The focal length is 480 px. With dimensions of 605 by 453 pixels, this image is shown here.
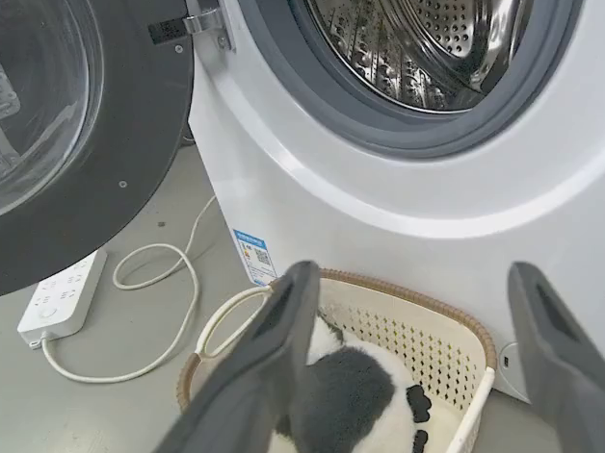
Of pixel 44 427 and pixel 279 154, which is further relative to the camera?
pixel 44 427

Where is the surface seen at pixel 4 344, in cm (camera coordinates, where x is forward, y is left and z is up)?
(89.6, 49.7, -20.2)

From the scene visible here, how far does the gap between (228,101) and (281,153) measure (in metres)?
0.084

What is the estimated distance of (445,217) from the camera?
0.459 meters

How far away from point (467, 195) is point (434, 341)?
19.0 centimetres

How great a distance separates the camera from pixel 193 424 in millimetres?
75

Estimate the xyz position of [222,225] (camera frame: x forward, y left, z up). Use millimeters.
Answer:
(1054, 163, 2)

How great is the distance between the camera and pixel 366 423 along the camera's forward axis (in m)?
0.454

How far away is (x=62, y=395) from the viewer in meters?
0.755

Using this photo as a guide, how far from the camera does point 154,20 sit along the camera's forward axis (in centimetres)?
50.7

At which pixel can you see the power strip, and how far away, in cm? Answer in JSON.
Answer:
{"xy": [62, 297], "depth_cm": 91.8}

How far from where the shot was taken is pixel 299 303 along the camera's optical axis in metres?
0.099

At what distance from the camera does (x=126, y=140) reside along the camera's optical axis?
0.535 metres

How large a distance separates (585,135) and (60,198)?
1.606 feet

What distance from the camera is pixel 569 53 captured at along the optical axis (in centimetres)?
30.6

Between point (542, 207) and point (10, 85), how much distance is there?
1.536 ft

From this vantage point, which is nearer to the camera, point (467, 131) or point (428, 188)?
point (467, 131)
